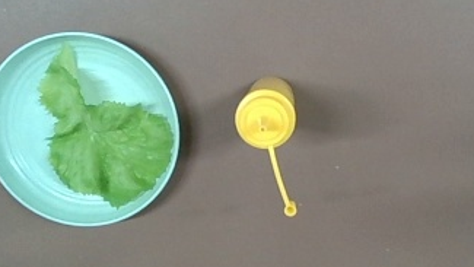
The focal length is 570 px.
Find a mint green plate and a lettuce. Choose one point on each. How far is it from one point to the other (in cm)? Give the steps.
Mint green plate: pixel (16, 126), depth ≈ 57.8 cm
Lettuce: pixel (111, 148), depth ≈ 57.6 cm
Gap across the image ≈ 10.2 cm
Depth gap = 57.8 - 57.6 = 0.2 cm
Straight-line distance = sqrt(gap across the image^2 + depth gap^2) = sqrt(10.2^2 + 0.2^2) = 10.2 cm
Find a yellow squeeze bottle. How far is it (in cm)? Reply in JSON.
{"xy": [266, 117], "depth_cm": 43.6}
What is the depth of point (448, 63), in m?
0.578
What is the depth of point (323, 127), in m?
0.590
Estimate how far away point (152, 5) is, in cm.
56.3
